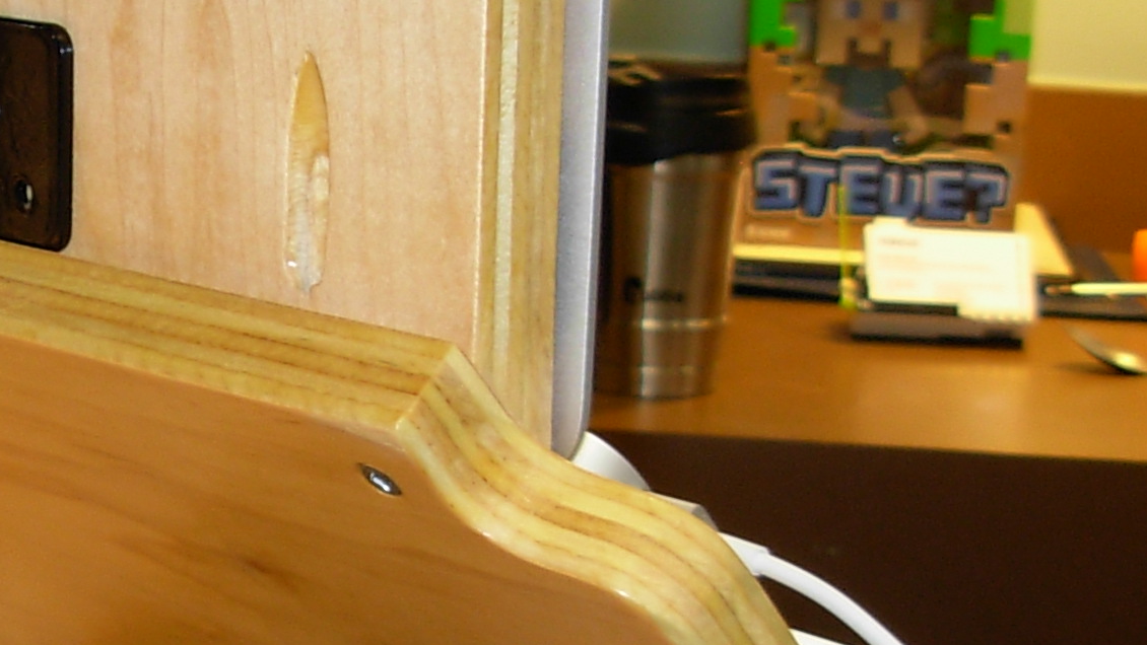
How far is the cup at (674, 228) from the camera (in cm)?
175.6
